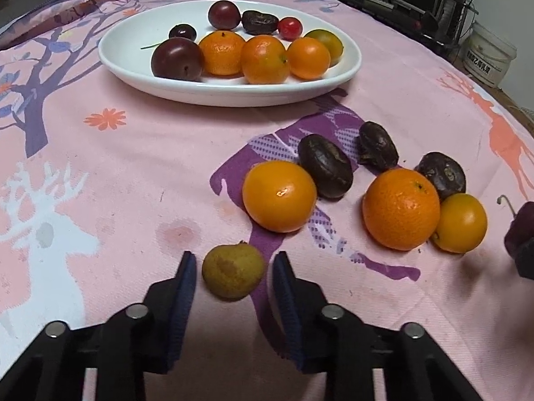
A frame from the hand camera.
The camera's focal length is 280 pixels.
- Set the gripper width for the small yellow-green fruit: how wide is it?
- 2.7 cm
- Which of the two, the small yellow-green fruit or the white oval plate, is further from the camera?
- the white oval plate
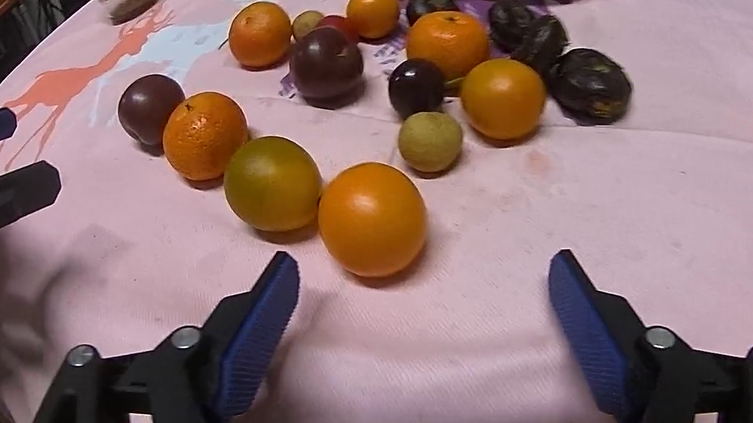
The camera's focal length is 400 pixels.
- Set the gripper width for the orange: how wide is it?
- 3.7 cm
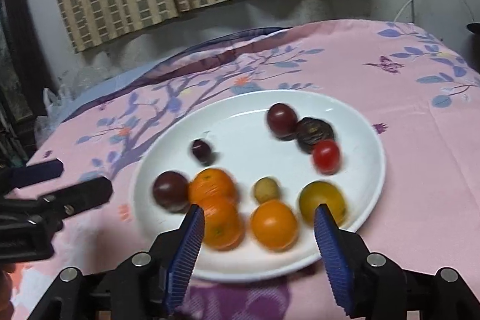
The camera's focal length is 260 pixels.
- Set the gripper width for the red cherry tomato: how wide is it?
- 2.8 cm
